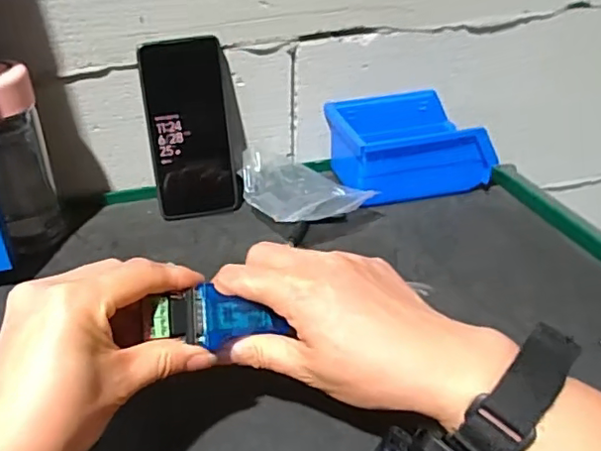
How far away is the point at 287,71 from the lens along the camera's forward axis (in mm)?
587

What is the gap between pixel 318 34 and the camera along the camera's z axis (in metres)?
0.579

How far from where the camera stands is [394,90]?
2.083 feet

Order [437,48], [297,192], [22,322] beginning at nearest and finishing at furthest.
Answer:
1. [22,322]
2. [297,192]
3. [437,48]

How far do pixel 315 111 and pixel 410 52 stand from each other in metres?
0.109

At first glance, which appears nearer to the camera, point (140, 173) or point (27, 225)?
point (27, 225)

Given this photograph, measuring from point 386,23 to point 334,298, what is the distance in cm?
38.5

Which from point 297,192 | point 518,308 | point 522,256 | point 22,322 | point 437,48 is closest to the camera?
point 22,322

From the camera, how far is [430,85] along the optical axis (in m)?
0.649

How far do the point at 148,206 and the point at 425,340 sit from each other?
368 mm

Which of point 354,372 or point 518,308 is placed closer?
point 354,372

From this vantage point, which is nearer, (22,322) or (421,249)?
(22,322)

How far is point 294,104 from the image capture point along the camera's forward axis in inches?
23.74

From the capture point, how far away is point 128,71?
538mm

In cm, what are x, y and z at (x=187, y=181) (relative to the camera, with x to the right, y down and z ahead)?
(-15.4, -5.7, 77.0)

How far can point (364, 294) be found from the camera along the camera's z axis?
301 millimetres

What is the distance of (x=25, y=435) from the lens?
21.9 centimetres

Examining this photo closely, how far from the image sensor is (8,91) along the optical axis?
1.410ft

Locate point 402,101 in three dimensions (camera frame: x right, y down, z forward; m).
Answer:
(0.099, -0.124, 0.631)

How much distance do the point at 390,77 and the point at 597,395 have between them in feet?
1.360

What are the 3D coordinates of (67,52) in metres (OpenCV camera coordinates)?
(-0.210, -0.154, 0.509)

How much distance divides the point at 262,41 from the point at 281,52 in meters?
0.022

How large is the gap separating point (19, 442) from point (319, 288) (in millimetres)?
157
